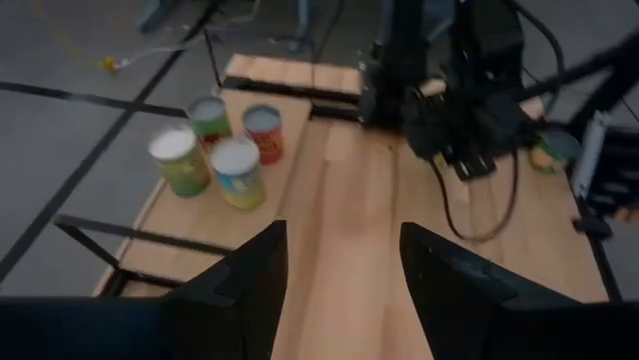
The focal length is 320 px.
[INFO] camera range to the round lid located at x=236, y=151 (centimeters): 45.5
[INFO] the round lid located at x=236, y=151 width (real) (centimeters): 6.6
